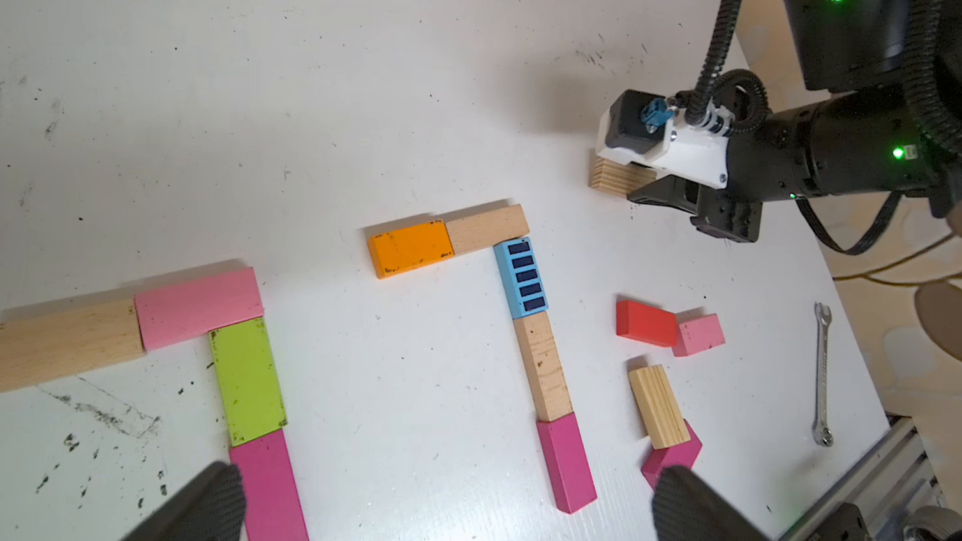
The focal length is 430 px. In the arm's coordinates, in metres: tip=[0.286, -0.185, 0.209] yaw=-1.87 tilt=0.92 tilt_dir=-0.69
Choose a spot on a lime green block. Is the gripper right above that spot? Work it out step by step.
Lime green block: at (246, 380)
Spot straight below the gripper: (310, 441)
Offset right in the picture ~ -0.041 m
Offset up in the picture ~ 0.030 m
Picture right, in the arm's axes = (cos(yaw), sin(yaw)) = (cos(-1.87), sin(-1.87)) = (-0.295, -0.956)
Picture up, in the arm's axes = (-sin(yaw), cos(yaw)) = (0.956, -0.295)
Move = offset right * picture right + offset up * picture up = -0.041 * (-0.295, -0.956) + 0.030 * (0.956, -0.295) = (0.041, 0.030) m
Target = tip + move = (0.286, -0.185) + (0.041, 0.030) = (0.327, -0.155) m
Distance to move = sqrt(0.041**2 + 0.030**2) = 0.051 m
Lined up (within 0.02 m)? 0.051 >= 0.02, so no
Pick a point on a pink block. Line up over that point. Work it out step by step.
Pink block: at (199, 306)
Spot straight below the gripper: (310, 441)
Offset right in the picture ~ -0.071 m
Offset up in the picture ~ 0.066 m
Picture right, in the arm's axes = (cos(yaw), sin(yaw)) = (cos(-1.87), sin(-1.87)) = (-0.295, -0.956)
Picture up, in the arm's axes = (-sin(yaw), cos(yaw)) = (0.956, -0.295)
Move = offset right * picture right + offset up * picture up = -0.071 * (-0.295, -0.956) + 0.066 * (0.956, -0.295) = (0.084, 0.048) m
Target = tip + move = (0.286, -0.185) + (0.084, 0.048) = (0.370, -0.137) m
Distance to move = sqrt(0.084**2 + 0.048**2) = 0.097 m
Already lined up (within 0.02 m)? 0.097 >= 0.02, so no
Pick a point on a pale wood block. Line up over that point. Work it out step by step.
Pale wood block: at (62, 343)
Spot straight below the gripper: (310, 441)
Offset right in the picture ~ -0.127 m
Offset up in the picture ~ 0.045 m
Picture right, in the arm's axes = (cos(yaw), sin(yaw)) = (cos(-1.87), sin(-1.87)) = (-0.295, -0.956)
Picture up, in the arm's axes = (-sin(yaw), cos(yaw)) = (0.956, -0.295)
Move = offset right * picture right + offset up * picture up = -0.127 * (-0.295, -0.956) + 0.045 * (0.956, -0.295) = (0.080, 0.108) m
Target = tip + move = (0.286, -0.185) + (0.080, 0.108) = (0.366, -0.077) m
Distance to move = sqrt(0.080**2 + 0.108**2) = 0.134 m
Already lined up (within 0.02 m)? 0.134 >= 0.02, so no
